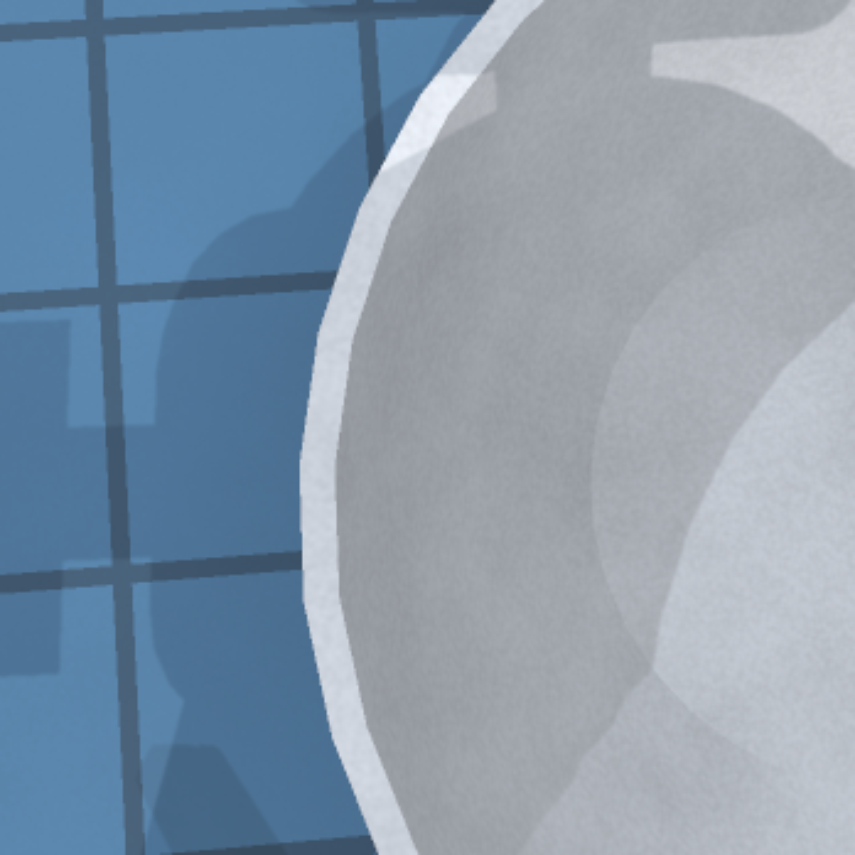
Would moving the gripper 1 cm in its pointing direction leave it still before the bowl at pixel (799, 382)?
Yes.

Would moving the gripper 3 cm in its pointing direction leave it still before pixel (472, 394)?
No.

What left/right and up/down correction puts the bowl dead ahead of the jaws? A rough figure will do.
To face the bowl head-on, the hand should translate 4 cm to the right and 2 cm up.

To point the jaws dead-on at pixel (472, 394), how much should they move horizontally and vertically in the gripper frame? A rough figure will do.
The alignment correction needed for pixel (472, 394) in the end effector's frame is 0 cm to the left and 2 cm up.

